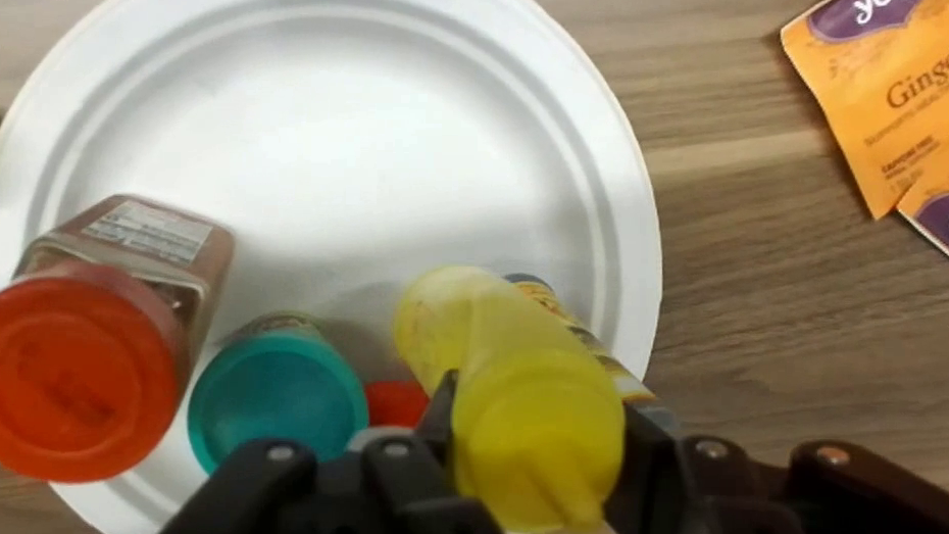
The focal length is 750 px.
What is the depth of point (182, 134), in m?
0.23
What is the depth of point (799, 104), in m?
0.25
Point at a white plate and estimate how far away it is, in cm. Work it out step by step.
Position in the image: (319, 89)
Edges: (19, 94), (654, 209)
Size in pixels = √((654 − 19)² + (209 − 94)²) = 645 px
Actual size ≈ 19.4 cm
Distance = focal length × actual size / size in pixels = 750 × 19.4 / 645 = 22.6 cm
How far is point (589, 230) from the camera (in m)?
0.24
